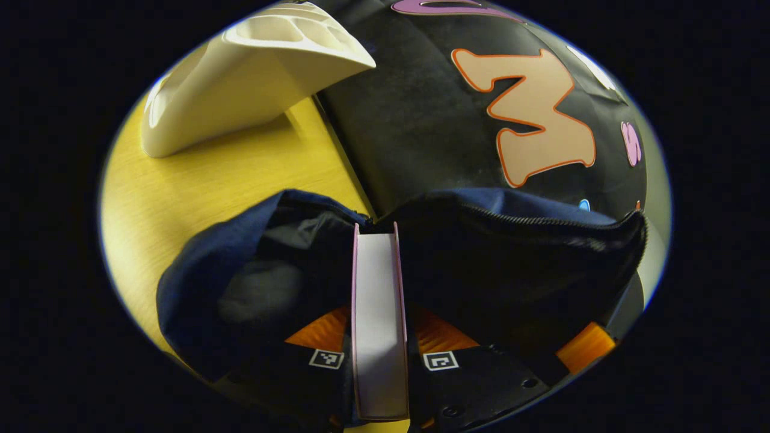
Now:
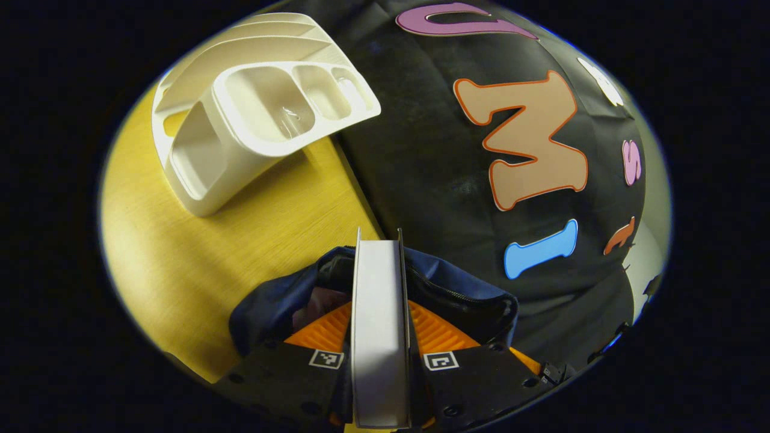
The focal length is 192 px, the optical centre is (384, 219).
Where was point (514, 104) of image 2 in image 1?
[514, 74]
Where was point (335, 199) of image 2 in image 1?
[320, 172]
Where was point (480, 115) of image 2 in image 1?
[482, 82]
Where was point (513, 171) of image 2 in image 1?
[522, 141]
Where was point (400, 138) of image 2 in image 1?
[396, 105]
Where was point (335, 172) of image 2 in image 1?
[322, 145]
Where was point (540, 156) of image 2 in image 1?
[547, 126]
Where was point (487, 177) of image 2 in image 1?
[495, 147]
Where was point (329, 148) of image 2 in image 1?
[318, 121]
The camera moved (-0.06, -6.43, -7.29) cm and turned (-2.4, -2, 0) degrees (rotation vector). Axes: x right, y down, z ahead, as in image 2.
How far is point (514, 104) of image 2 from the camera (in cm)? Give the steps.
Match in image 1: (514, 74)
Lens distortion: too large to triangulate
Depth ≈ 23.4 cm
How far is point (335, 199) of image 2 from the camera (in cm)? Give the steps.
Match in image 1: (320, 172)
Lens distortion: too large to triangulate
Depth ≈ 40.0 cm
